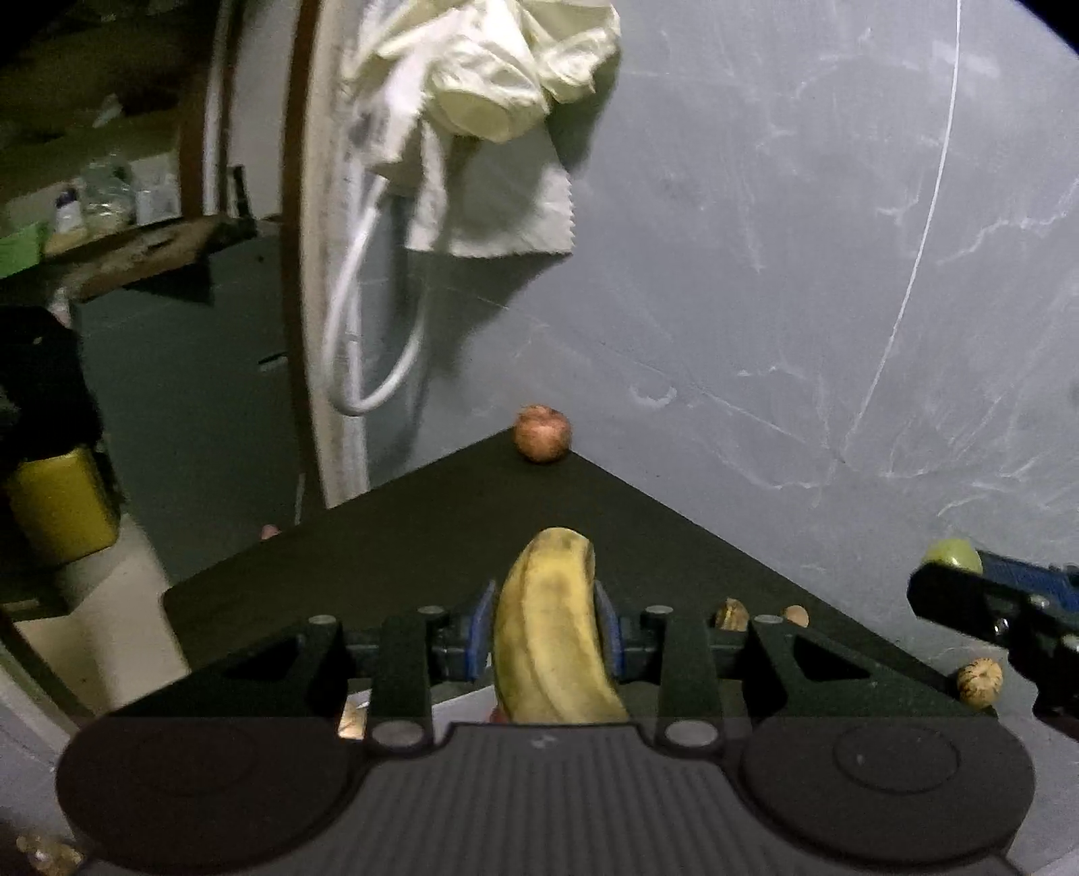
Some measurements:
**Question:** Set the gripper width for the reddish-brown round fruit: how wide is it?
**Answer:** Looks like 66 millimetres.

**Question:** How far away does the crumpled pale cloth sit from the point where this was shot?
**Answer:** About 318 millimetres from the camera.

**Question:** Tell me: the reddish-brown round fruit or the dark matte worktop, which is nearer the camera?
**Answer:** That would be the dark matte worktop.

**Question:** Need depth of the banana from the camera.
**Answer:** About 120 millimetres from the camera.

